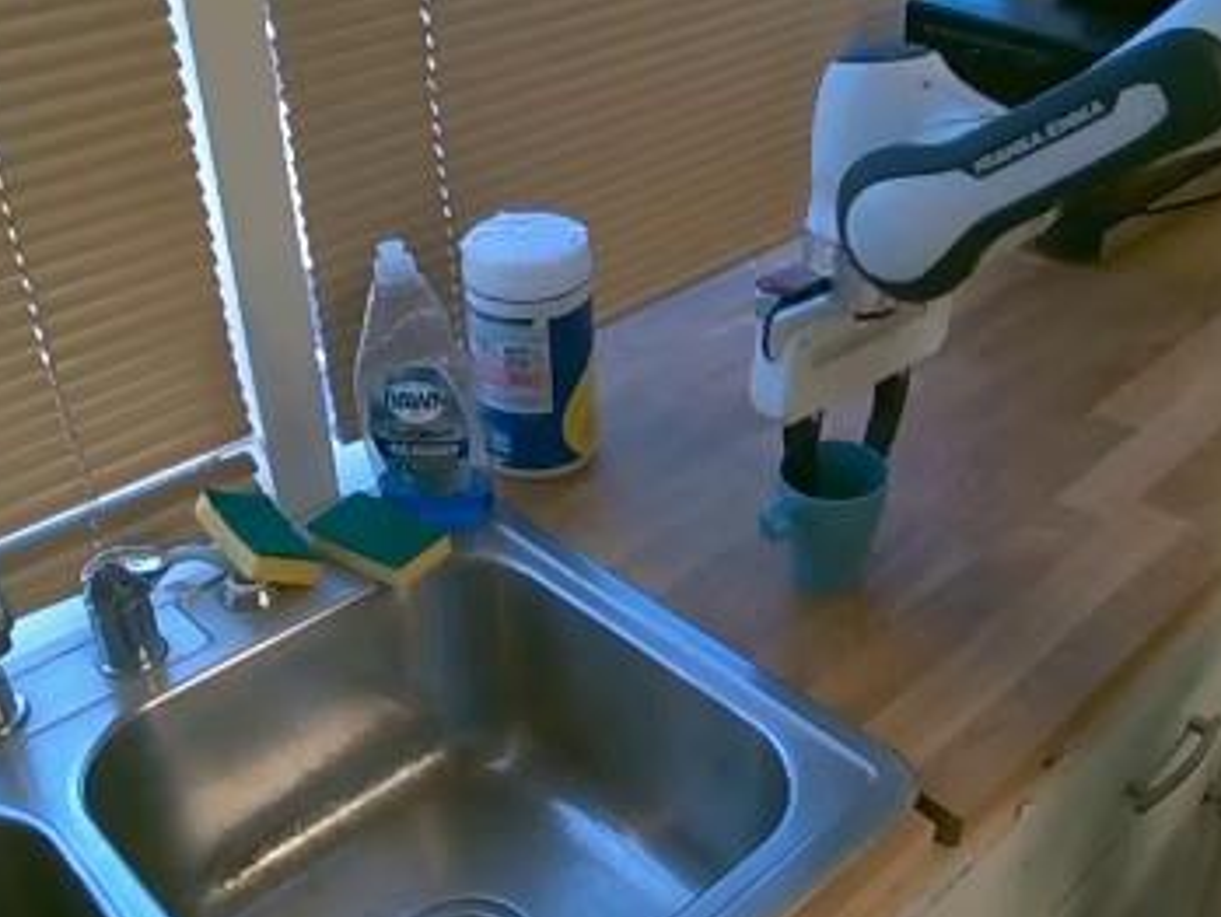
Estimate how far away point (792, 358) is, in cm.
98.3
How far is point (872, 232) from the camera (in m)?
0.857
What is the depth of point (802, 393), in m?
1.006
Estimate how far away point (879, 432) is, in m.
1.126
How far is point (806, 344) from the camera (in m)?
0.988
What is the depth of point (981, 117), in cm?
91.7
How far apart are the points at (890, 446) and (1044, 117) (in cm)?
39.6
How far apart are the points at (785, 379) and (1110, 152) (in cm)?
29.4
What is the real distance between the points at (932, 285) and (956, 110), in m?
0.138
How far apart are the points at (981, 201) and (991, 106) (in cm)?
13.6
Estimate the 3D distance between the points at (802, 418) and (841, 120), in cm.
21.9
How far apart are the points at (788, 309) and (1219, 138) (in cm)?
31.6
